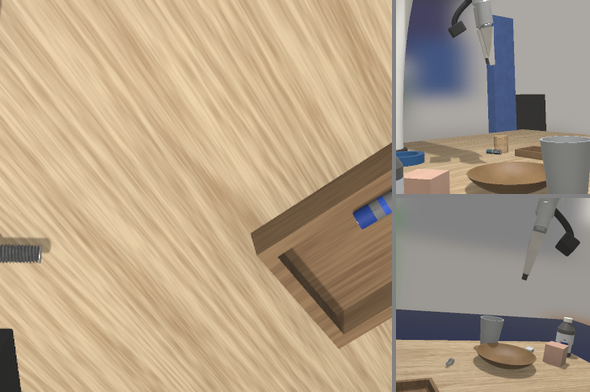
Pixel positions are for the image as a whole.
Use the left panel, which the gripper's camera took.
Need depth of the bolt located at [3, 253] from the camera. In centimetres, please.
37.8 centimetres
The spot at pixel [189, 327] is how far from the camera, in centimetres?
43.1 centimetres
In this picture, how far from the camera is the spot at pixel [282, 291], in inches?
16.7 inches
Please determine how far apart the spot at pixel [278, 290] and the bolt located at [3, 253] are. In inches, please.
5.9 inches
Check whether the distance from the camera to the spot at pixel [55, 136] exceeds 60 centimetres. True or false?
false
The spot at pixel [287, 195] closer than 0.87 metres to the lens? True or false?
true
